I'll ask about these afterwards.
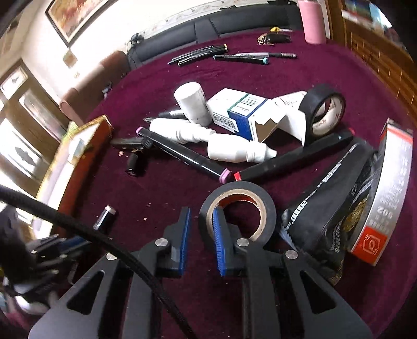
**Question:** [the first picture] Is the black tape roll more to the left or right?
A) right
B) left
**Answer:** A) right

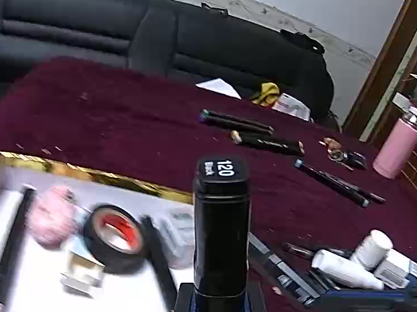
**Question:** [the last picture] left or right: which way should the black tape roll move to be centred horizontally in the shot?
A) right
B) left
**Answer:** A) right

